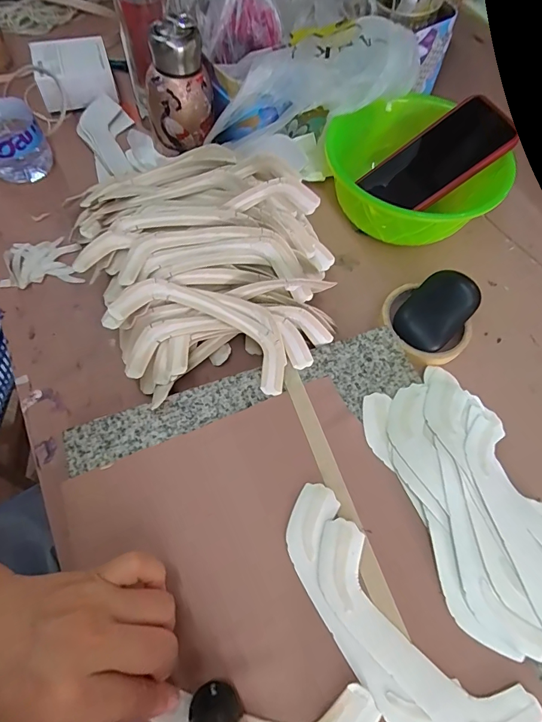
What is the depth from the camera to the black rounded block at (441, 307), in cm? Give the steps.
Opposite edges: (466, 275), (412, 347)
Physical size across the line of sight ≈ 9.0 cm
Apparent size = √((466 - 412)² + (347 - 275)²) = 90 px
Focal length ≈ 410 px
Depth = focal length × physical size / apparent size = 410 × 9.0 / 90 = 41.0 cm
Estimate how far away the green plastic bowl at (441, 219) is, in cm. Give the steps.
Opposite edges: (325, 157), (516, 158)
Physical size across the line of sight ≈ 20.9 cm
Apparent size = √((516 - 325)² + (158 - 157)²) = 191 px
Depth = focal length × physical size / apparent size = 410 × 20.9 / 191 = 44.9 cm
